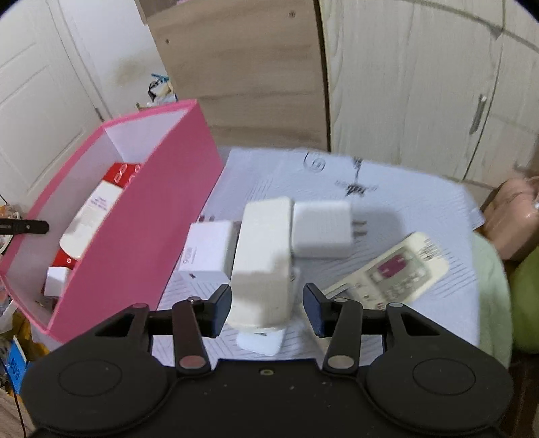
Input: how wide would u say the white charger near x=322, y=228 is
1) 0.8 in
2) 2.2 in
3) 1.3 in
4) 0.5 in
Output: 2)
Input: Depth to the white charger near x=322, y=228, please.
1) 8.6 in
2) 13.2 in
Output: 1)
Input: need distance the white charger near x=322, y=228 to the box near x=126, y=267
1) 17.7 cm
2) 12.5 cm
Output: 1)
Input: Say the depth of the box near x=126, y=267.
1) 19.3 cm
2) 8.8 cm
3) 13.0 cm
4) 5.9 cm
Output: 1)
